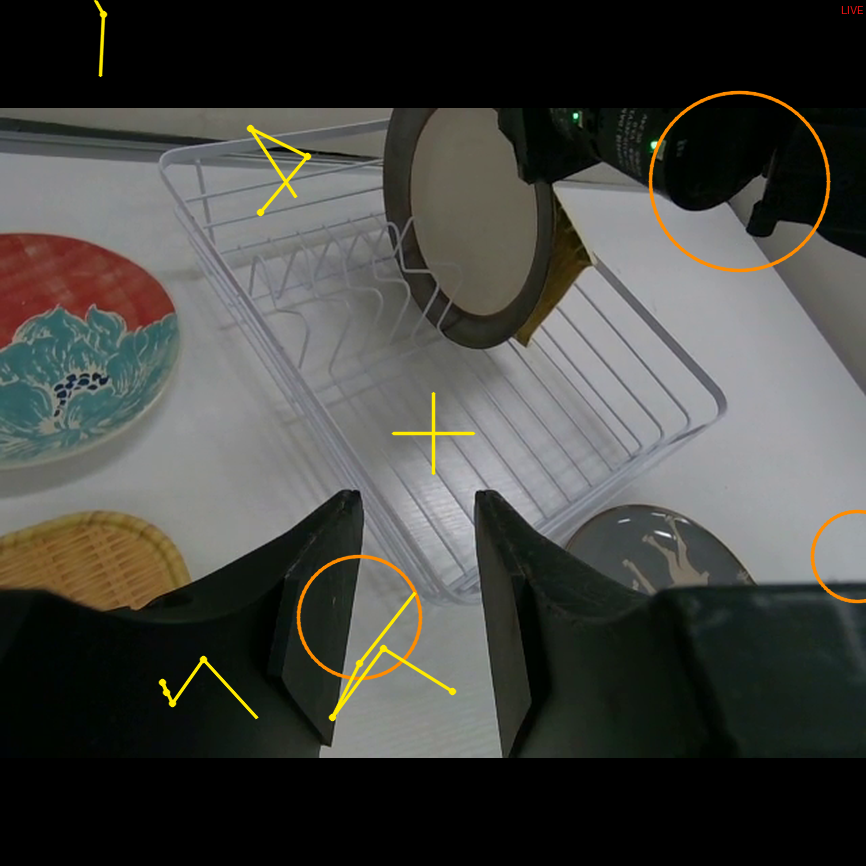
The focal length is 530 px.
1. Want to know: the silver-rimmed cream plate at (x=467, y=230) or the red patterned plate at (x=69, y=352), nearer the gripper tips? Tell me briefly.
Should be the silver-rimmed cream plate.
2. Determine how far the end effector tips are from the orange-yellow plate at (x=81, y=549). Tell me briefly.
roughly 30.3 cm
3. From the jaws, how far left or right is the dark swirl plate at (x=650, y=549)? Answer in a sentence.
It comes to 19.5 cm to the right.
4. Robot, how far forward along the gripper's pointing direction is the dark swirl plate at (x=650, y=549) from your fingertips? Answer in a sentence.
The dark swirl plate at (x=650, y=549) is 13.8 cm ahead.
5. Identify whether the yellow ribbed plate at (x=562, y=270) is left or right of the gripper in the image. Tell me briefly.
Confirmed: right.
